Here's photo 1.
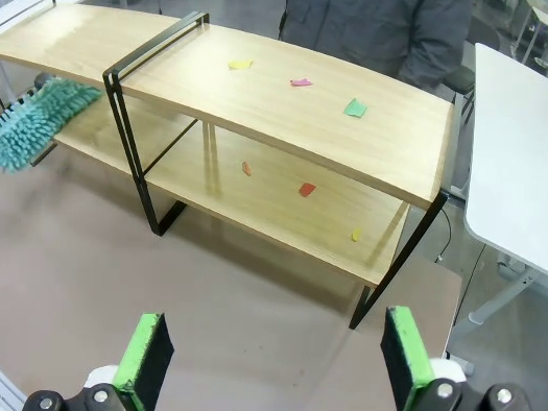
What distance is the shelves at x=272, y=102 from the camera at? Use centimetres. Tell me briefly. Its depth is about 42.4 centimetres.
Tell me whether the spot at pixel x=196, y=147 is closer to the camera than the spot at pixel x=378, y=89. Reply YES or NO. NO.
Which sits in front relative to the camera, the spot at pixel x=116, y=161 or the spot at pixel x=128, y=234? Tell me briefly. Should be the spot at pixel x=116, y=161.
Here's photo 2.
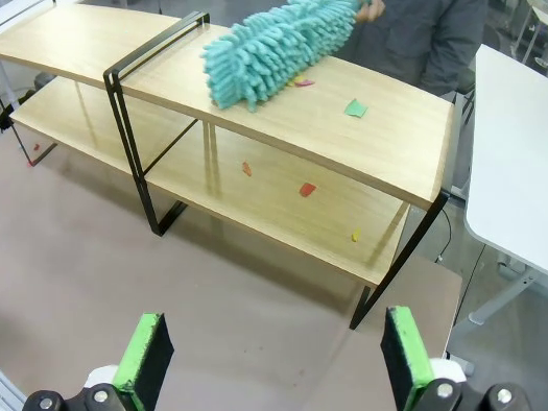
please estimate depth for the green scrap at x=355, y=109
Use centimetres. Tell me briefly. 42.9 centimetres.
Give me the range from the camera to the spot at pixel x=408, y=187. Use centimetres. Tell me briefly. 36.1 centimetres.
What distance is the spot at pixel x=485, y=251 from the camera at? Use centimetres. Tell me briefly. It's roughly 163.1 centimetres from the lens.
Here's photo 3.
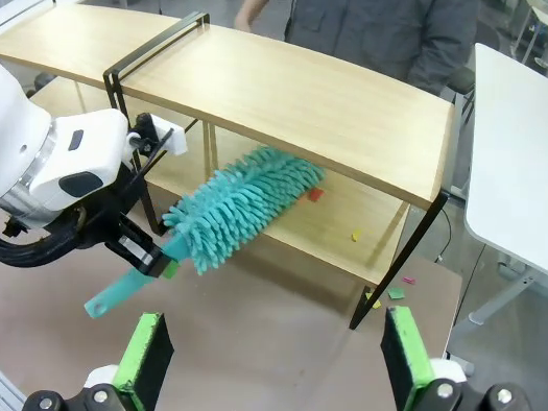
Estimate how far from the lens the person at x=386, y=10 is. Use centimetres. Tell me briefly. Roughly 70.6 centimetres from the viewpoint.
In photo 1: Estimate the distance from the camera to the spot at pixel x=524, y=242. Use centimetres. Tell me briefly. It's about 76.0 centimetres away.
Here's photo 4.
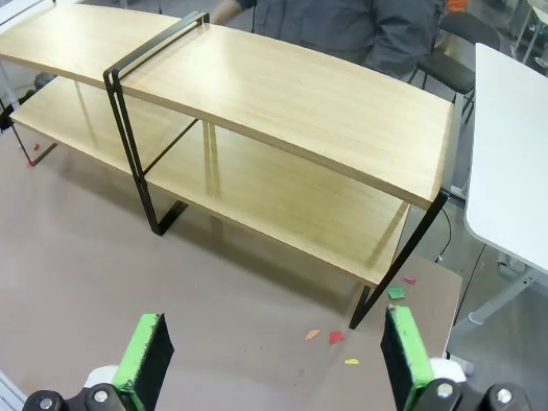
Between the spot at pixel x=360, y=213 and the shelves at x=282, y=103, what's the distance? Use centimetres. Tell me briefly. Around 22.7 centimetres, point to point.
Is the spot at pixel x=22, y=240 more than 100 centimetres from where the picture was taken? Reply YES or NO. NO.
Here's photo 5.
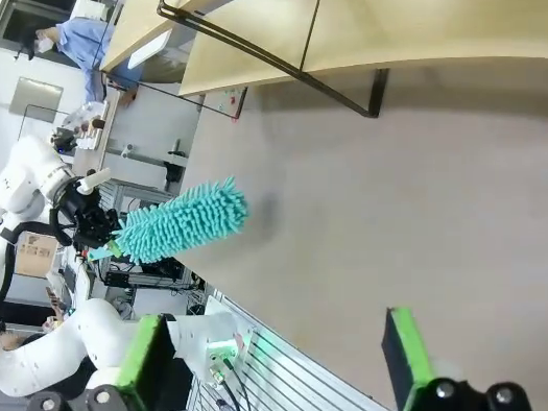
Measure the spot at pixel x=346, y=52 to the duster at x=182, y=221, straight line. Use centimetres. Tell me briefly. My estimate is 41.0 centimetres.
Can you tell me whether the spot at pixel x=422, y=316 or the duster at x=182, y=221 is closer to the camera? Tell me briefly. That would be the spot at pixel x=422, y=316.
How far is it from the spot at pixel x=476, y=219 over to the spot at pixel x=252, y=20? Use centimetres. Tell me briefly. It's about 47.5 centimetres.
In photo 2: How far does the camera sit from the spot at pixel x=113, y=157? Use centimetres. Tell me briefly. Approximately 60.3 centimetres.
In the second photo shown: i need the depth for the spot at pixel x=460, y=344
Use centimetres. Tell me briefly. Looks like 135.2 centimetres.
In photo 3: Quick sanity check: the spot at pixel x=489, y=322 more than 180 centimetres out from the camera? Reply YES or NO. NO.
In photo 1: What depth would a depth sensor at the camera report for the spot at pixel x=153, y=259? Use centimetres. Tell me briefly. About 66.8 centimetres.
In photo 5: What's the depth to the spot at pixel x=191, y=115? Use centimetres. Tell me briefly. Looks like 308.3 centimetres.
